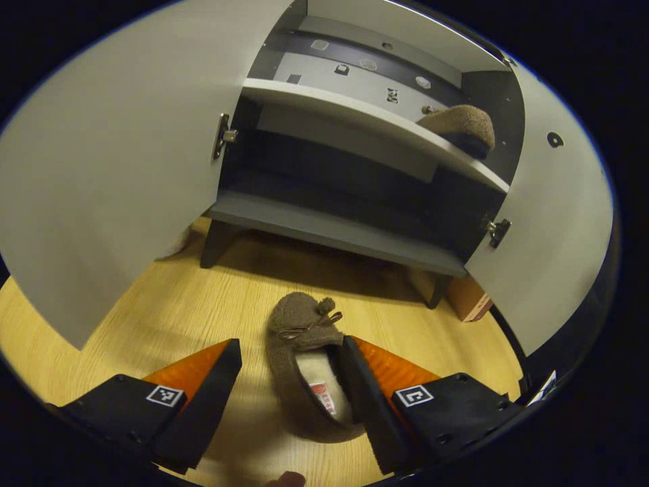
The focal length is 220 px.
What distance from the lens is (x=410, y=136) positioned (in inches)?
10.28

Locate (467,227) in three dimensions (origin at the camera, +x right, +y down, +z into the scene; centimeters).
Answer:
(32.2, -4.1, 40.5)

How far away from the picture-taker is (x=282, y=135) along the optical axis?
0.446 metres

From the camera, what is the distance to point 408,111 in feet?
1.526

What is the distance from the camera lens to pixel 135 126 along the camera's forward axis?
6.5 centimetres

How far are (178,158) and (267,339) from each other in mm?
261

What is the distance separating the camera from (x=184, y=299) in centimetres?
25.7

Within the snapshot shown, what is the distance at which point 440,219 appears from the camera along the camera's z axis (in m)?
0.506

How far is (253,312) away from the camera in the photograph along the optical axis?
289mm

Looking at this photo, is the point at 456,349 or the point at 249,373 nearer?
the point at 249,373

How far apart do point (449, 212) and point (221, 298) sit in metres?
0.534

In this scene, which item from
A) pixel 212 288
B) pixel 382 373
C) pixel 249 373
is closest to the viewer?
pixel 382 373

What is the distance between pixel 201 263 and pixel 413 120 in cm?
65.9

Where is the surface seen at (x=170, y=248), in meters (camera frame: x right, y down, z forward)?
(-0.262, 0.009, 0.302)

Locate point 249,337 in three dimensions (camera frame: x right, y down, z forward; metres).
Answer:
(-0.095, 0.142, 0.250)

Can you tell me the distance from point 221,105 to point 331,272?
1.251 feet

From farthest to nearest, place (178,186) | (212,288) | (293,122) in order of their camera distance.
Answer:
(293,122)
(212,288)
(178,186)

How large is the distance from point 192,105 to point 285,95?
136 millimetres

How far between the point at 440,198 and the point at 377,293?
328mm

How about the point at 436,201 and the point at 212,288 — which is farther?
the point at 436,201

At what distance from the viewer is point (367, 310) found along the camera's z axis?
377mm

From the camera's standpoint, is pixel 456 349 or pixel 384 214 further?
pixel 384 214

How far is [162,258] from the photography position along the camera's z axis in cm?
30.2
